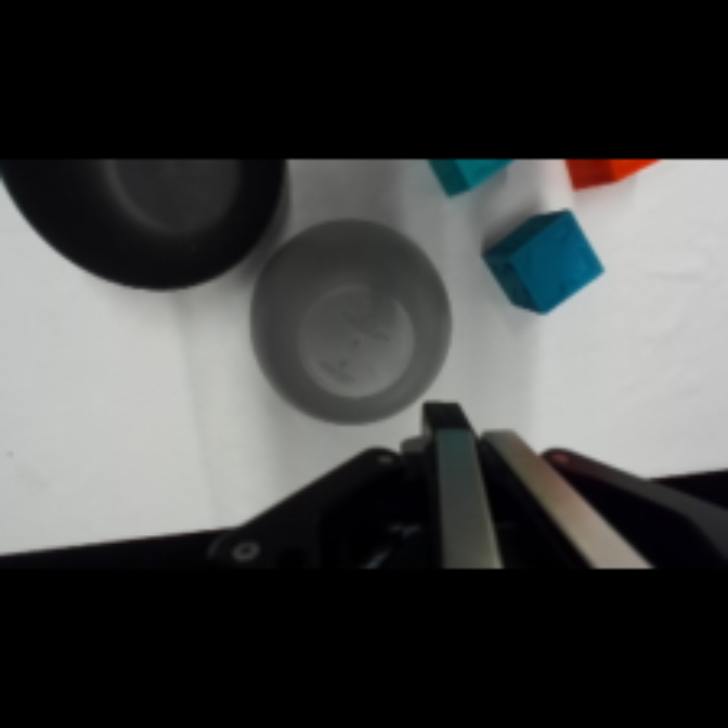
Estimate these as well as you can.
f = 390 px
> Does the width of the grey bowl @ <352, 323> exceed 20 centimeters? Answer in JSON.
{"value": false}
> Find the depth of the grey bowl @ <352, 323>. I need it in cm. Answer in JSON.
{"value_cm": 28.6}
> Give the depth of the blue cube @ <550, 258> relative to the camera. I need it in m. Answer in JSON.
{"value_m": 0.298}
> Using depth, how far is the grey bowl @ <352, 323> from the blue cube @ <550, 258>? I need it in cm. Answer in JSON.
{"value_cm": 15.9}
